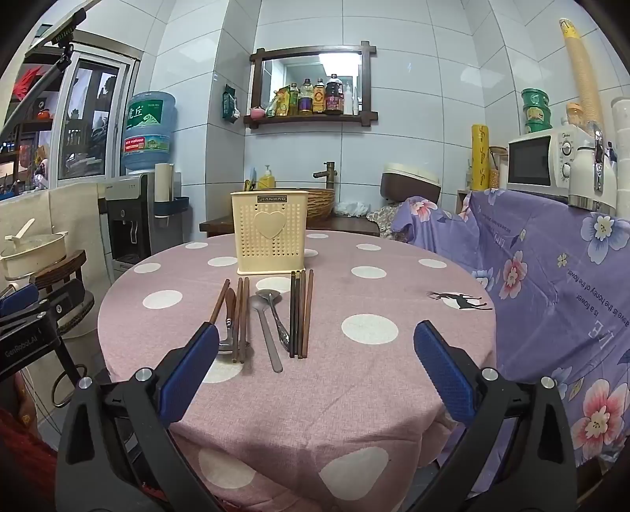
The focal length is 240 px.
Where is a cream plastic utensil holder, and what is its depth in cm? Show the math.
Position in the image: (270, 219)
Edge pixels: (235, 233), (305, 229)
Apparent size = sqrt((305 - 235)**2 + (233 - 229)**2) = 70 px
True size ~ 12.9 cm
Distance = focal length * true size / apparent size = 240 * 12.9 / 70 = 44.2 cm
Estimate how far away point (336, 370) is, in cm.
21.4
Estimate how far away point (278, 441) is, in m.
0.134
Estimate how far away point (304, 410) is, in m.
0.166
